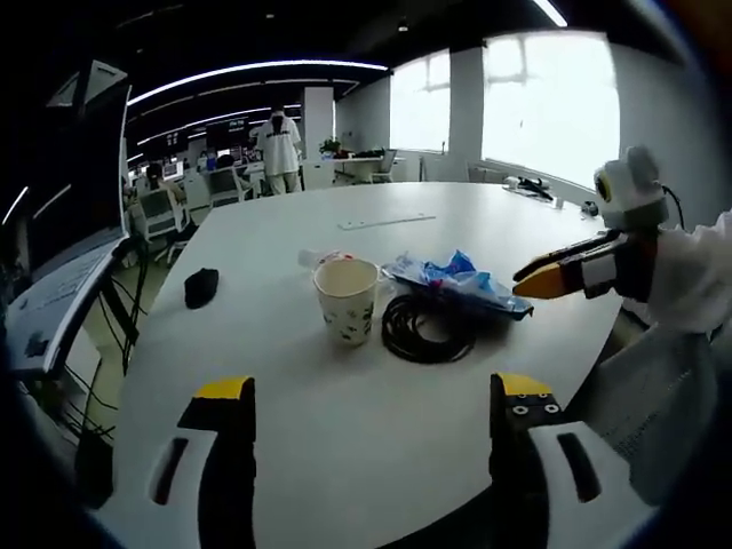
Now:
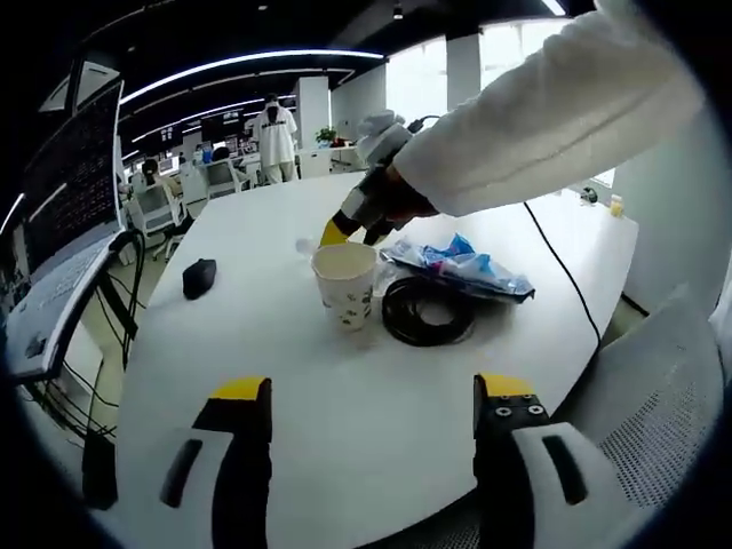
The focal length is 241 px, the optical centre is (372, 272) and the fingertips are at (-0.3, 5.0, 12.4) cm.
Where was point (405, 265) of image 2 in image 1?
[406, 282]
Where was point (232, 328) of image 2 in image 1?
[233, 339]
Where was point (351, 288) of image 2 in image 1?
[352, 305]
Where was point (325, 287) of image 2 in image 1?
[326, 302]
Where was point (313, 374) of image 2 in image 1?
[312, 387]
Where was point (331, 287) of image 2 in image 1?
[332, 302]
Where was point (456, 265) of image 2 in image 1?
[457, 283]
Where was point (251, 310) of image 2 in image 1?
[252, 322]
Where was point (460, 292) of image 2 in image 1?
[459, 309]
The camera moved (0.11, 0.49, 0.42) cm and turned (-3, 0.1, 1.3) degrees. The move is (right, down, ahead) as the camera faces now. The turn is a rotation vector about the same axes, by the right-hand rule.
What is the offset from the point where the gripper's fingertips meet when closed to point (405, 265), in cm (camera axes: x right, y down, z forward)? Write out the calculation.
Match in image 1: (406, 282)
Lens distortion: small
With the camera's turn undone = (406, 282) rotated by (3, -0.1, -1.3) degrees = (406, 269)
Disparity in y = 269 − 265 = 4 px, too small to triangulate
Estimated depth ≈ 31.6 cm
Right of the camera = (x − centre x) × depth / focal length = (405 − 372) × 31.6 / 241 = 4.3 cm
Down from the camera = (y − centre y) × depth / focal length = (265 − 272) × 31.6 / 241 = -0.9 cm
From the fingertips = (right, down, depth) − fingertips = (4.3, -0.9, 31.6) − (-0.3, 5.0, 12.4) = (4.6, -5.9, 19.2) cm
Is that point where the fingertips would close? no
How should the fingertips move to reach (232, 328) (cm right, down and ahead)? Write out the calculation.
Match in image 1: (233, 339)
Lens distortion: too large to triangulate
Estimated depth ≈ 26.3 cm
Right of the camera ≈ -17.6 cm
Down from the camera ≈ 7.2 cm
From the fingertips = (right, down, depth) − fingertips = (-17.6, 7.2, 26.3) − (-0.3, 5.0, 12.4) = (-17.3, 2.2, 13.9) cm
Is that point where the fingertips would close? no
